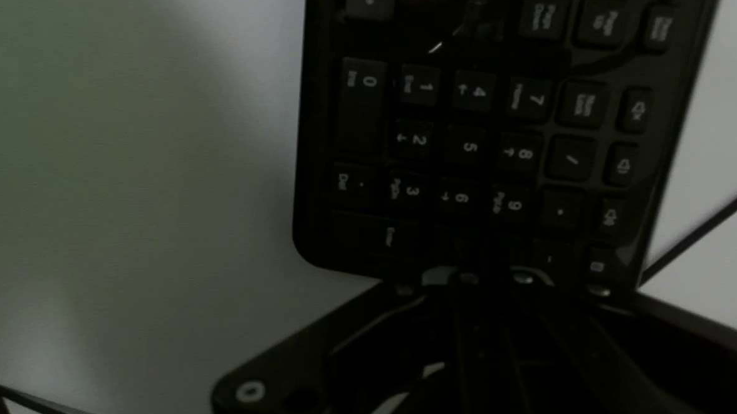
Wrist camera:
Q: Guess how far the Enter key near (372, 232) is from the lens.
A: about 18.0 cm
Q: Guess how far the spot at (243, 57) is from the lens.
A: about 18.1 cm
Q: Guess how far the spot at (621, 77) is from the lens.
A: about 15.5 cm
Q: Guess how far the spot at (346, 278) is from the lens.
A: about 20.2 cm
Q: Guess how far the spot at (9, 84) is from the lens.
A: about 19.0 cm
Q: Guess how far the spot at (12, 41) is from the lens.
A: about 18.5 cm
